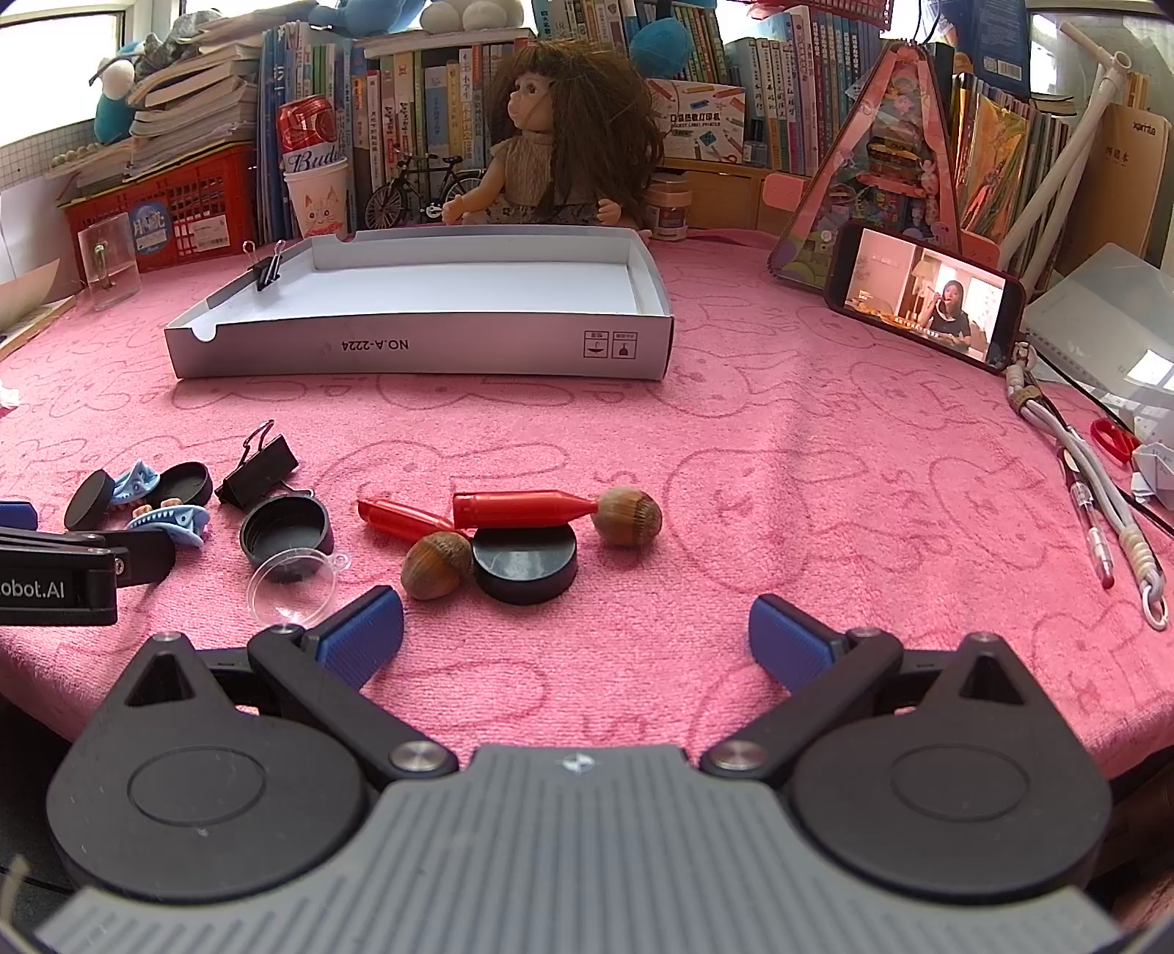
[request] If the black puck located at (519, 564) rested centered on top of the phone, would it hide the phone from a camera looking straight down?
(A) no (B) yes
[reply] (A) no
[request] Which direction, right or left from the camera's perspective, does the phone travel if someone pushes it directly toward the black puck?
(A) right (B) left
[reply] (B) left
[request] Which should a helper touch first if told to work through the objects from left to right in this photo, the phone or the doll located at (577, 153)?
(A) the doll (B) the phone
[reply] (A) the doll
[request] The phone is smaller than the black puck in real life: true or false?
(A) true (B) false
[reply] (B) false
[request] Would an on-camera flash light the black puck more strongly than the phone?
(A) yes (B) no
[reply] (A) yes
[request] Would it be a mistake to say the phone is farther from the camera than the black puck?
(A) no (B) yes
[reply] (A) no
